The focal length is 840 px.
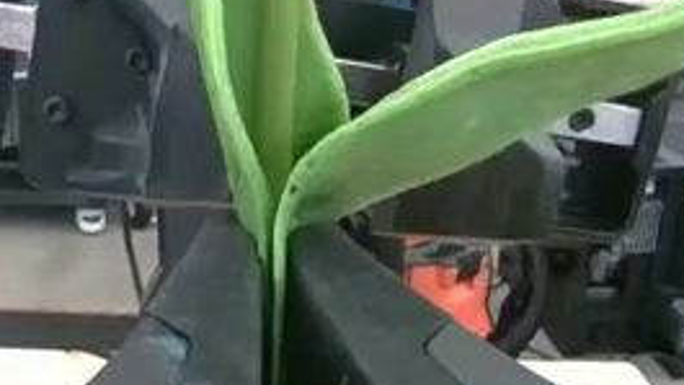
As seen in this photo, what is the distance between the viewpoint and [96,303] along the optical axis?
92.39 inches

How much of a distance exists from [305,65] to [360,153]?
0.015 m

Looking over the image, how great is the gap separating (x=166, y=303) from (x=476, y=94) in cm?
4.2

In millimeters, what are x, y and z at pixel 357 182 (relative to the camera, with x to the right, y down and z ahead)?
(1, -1, 98)

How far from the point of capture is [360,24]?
0.615 feet

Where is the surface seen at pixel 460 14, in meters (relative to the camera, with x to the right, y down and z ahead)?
(0.022, -0.035, 0.166)

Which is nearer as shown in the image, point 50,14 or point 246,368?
point 246,368

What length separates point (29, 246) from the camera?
2596 mm

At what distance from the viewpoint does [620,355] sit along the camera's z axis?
2372 millimetres

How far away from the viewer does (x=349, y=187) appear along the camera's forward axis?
0.098m

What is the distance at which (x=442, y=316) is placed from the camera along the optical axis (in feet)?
0.265

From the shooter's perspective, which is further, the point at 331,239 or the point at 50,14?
the point at 50,14

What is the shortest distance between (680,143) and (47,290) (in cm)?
176.2

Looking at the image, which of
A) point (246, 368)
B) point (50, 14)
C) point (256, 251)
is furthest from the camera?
point (50, 14)

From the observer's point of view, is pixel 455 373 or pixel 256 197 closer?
pixel 455 373

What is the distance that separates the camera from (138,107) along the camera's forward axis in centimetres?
15.7

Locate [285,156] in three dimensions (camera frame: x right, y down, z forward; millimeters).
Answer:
(-7, -4, 98)

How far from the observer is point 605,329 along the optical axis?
233.0 cm

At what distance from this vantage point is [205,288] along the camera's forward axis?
0.082 metres

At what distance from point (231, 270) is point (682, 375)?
245.3cm

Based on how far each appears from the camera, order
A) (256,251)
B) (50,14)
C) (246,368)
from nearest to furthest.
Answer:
(246,368) → (256,251) → (50,14)

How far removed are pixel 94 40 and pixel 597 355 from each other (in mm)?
2348
